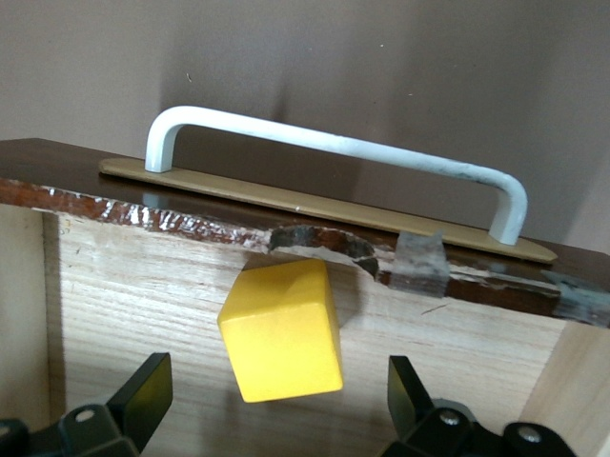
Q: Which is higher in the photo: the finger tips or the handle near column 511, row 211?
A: The handle near column 511, row 211 is higher in the photo.
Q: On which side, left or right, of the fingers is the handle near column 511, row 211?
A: From what I can see, right.
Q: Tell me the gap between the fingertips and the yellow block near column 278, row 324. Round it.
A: It measures 2 cm.
